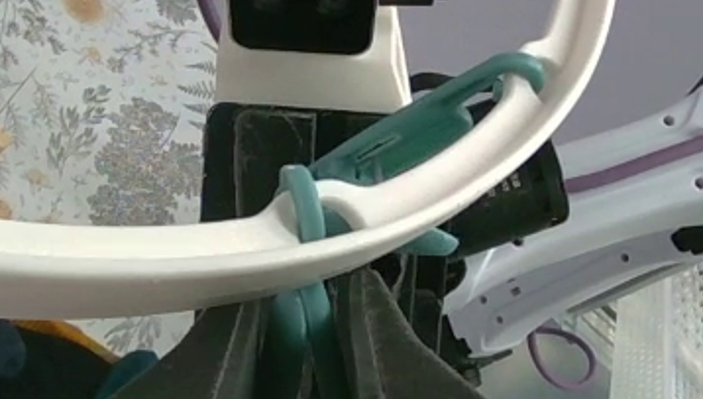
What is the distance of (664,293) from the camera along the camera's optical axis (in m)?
1.101

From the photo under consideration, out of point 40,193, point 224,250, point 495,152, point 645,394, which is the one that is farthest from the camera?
point 645,394

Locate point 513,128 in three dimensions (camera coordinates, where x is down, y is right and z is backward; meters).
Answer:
(-0.013, 0.029, -0.154)

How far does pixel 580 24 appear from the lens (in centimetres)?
17.3

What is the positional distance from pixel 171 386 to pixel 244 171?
13.6 cm

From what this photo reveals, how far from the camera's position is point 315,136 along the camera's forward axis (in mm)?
235

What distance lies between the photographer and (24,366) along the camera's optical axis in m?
0.426

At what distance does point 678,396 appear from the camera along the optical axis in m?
1.109

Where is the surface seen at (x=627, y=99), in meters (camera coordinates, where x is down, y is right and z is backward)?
(-0.101, 0.276, -0.856)

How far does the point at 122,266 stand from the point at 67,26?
0.666 metres

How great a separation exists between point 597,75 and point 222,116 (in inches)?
26.85

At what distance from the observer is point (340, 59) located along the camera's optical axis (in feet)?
0.817

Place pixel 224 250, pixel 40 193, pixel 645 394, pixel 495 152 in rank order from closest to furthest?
1. pixel 224 250
2. pixel 495 152
3. pixel 40 193
4. pixel 645 394

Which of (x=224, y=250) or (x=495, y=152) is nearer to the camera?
(x=224, y=250)

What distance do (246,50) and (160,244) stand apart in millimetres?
151

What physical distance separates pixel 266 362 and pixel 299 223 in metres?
0.020

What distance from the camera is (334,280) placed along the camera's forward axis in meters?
0.130

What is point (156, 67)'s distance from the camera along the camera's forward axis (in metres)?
0.761

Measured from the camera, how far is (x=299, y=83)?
9.73 inches

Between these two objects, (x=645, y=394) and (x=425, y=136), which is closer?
(x=425, y=136)

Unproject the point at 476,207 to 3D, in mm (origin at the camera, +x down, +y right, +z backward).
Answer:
(3, 47, -321)

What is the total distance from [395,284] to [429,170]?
0.320 feet

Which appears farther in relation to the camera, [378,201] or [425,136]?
[425,136]
